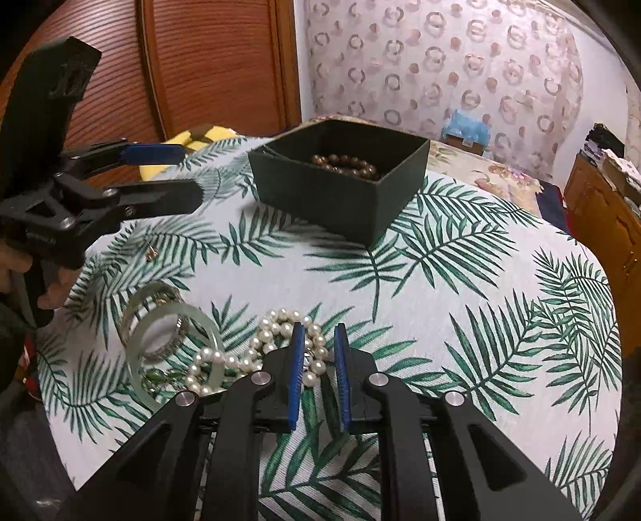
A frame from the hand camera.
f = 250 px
1. what depth is the surface at [386, 319] at
(1) 9.1 in
(2) 5.7 in
(2)
2. Quick sanity check: the surface at [308, 452] more than 8 in out from the camera?
(1) No
(2) Yes
(1)
3. Does the surface at [502, 138] appear deeper in the image than the surface at [386, 393]?
(1) Yes
(2) No
(1)
4. Find the depth of the surface at [467, 97].
(1) 25.4 in
(2) 49.9 in
(2)
5. I want to know how far the surface at [386, 319] is from the surface at [308, 452].
(1) 10.9 in
(2) 6.2 in
(3) 3.5 in
(3)
6. How far does the camera sit from the surface at [427, 132]?
(1) 313.5 in
(2) 64.8 in
(3) 185.3 in
(4) 109.5 in
(2)
7. How much distance separates the camera from the surface at [158, 297]?
(1) 6.3 in
(2) 28.9 in
(3) 13.5 in
(4) 3.0 in
(1)
8. Length of the straight line joining the surface at [427, 132] and the surface at [502, 138]?
(1) 37.5 in
(2) 25.3 in
(3) 17.1 in
(2)
